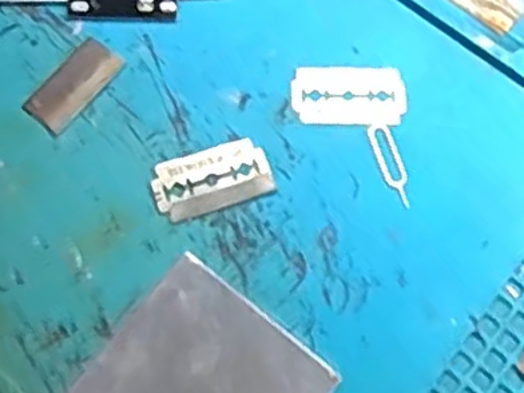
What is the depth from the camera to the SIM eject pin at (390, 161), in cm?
32.0
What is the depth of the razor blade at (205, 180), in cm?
31.7
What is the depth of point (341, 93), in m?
0.328
